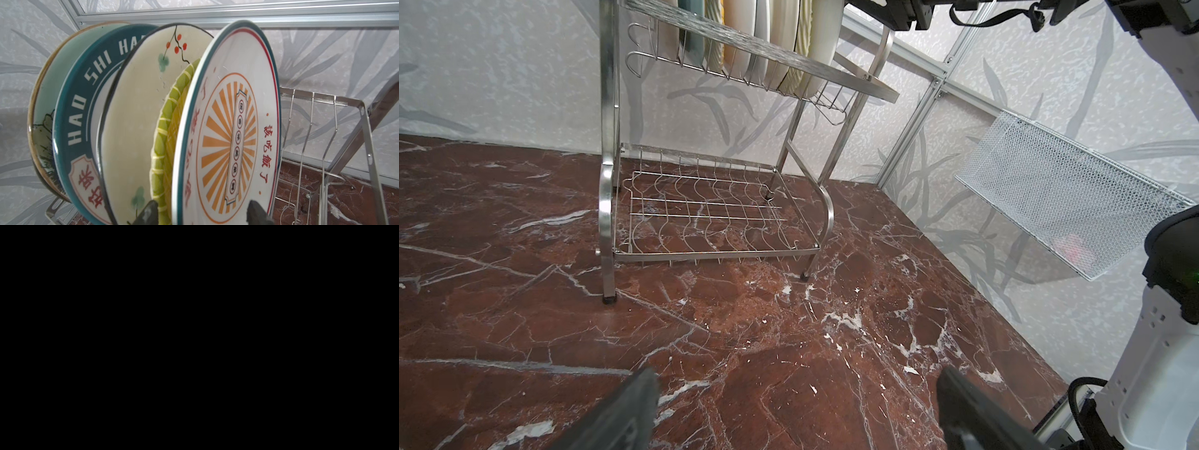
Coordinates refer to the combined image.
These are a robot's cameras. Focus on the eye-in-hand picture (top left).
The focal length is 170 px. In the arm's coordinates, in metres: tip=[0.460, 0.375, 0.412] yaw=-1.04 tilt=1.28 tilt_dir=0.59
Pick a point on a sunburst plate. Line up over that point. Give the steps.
Sunburst plate: pixel (229, 129)
Going straight down, the gripper lands at: (198, 208)
Offset right in the image: about 0.024 m
Offset up in the image: about 0.058 m
Image right, in the arm's axes = (cos(yaw), sin(yaw)) = (cos(-1.04), sin(-1.04)) = (0.506, -0.862)
Image up, in the arm's axes = (-sin(yaw), cos(yaw)) = (0.862, 0.506)
Move = offset right * image right + offset up * image up = 0.024 * (0.506, -0.862) + 0.058 * (0.862, 0.506) = (0.062, 0.009) m
New position = tip + move = (0.460, 0.375) + (0.062, 0.009) = (0.522, 0.384) m
Length of the move = sqrt(0.062^2 + 0.009^2) = 0.063 m
Lined up to begin with (within 0.02 m)? 0.063 >= 0.02, so no
